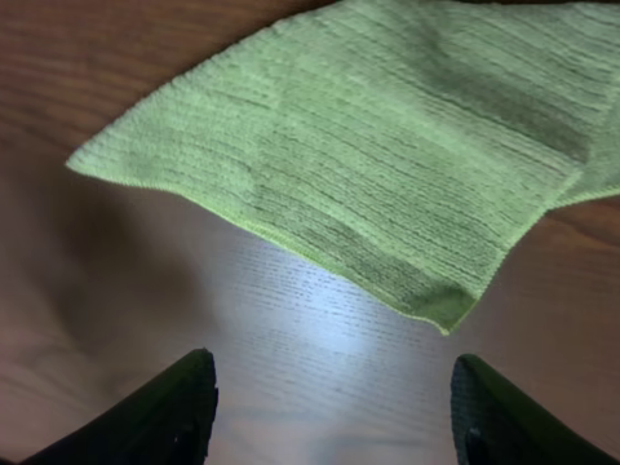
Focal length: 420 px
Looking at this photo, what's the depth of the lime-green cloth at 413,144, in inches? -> 9 in
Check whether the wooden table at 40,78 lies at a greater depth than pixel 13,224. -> nope
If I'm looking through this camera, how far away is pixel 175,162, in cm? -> 29 cm
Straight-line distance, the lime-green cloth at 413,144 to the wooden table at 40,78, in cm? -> 27 cm
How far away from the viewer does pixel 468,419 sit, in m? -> 0.08 m
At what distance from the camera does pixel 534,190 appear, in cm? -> 21 cm
